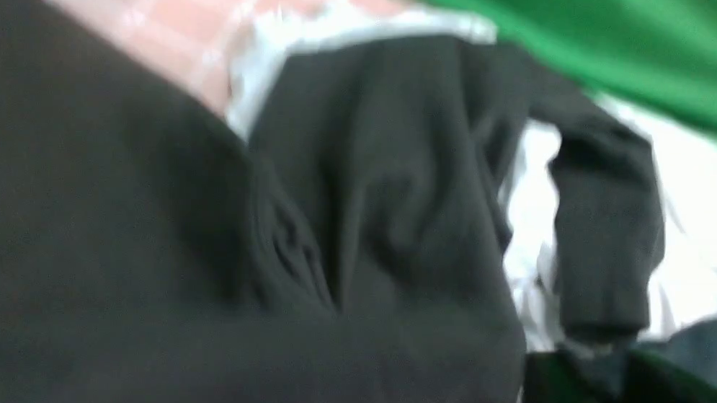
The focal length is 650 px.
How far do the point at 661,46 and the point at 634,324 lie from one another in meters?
0.183

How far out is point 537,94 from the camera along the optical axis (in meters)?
0.325

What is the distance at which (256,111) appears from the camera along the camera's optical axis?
32.3 cm

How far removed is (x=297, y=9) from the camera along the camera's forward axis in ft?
1.248

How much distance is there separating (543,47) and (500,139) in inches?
4.83

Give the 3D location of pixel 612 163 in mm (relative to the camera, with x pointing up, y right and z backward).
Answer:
(19, 125, -324)

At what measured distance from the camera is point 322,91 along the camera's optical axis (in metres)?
0.320

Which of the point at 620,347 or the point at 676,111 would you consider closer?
the point at 620,347

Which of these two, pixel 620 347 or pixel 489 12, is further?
pixel 489 12

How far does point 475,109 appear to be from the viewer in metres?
0.312

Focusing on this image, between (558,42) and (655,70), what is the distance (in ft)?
0.192

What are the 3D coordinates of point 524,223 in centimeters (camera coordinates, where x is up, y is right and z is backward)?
(-1.0, 7.8, -30.8)

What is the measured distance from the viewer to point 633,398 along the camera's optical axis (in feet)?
0.340

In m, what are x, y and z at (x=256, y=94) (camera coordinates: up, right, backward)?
(0.054, -0.051, -0.332)

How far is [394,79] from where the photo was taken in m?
0.318

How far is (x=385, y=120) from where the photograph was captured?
0.997 feet

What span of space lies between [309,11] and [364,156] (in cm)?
13.0

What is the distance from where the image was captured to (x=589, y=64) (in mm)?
399

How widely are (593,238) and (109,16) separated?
0.273 meters

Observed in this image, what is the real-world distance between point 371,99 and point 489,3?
0.459 ft
